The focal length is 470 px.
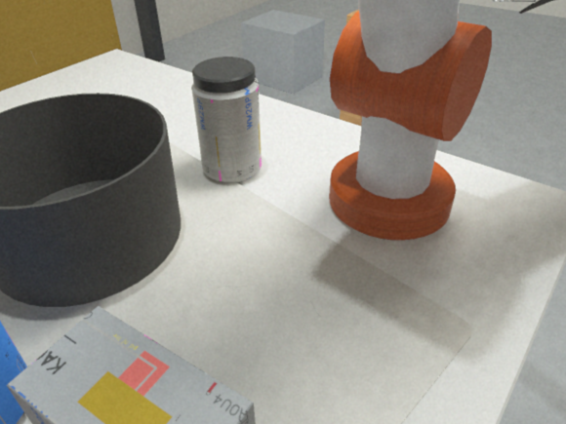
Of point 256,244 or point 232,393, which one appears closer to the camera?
point 232,393

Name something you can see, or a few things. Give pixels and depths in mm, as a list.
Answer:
- pot (51, 167): 516 mm
- jar (227, 118): 491 mm
- box (136, 410): 258 mm

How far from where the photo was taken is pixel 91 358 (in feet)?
0.929

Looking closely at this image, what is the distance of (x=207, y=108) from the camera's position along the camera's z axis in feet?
1.599

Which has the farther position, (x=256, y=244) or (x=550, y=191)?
(x=550, y=191)

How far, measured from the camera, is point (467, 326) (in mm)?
394

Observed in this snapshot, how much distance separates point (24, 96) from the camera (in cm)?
75.2

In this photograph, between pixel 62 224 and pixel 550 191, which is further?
pixel 550 191

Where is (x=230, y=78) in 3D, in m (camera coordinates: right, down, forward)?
(-0.054, -0.137, 0.470)

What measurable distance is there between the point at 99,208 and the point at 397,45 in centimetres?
26.5

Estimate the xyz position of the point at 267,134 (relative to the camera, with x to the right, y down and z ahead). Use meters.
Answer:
(-0.022, -0.109, 0.644)

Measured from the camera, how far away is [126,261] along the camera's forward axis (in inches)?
16.03

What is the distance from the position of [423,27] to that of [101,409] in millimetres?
332

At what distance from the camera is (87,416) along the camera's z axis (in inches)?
10.04

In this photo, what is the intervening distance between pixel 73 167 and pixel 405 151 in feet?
1.217

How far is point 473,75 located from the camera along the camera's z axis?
40.3 cm

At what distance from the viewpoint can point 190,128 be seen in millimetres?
660

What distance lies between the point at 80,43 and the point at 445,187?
0.726m
